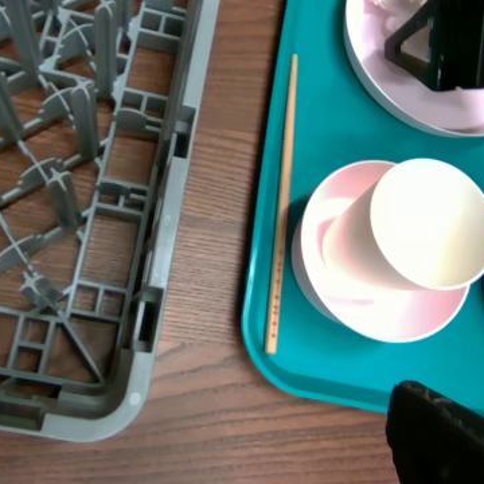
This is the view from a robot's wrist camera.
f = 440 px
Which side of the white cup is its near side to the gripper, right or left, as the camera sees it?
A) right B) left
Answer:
B
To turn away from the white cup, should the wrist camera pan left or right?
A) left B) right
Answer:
A
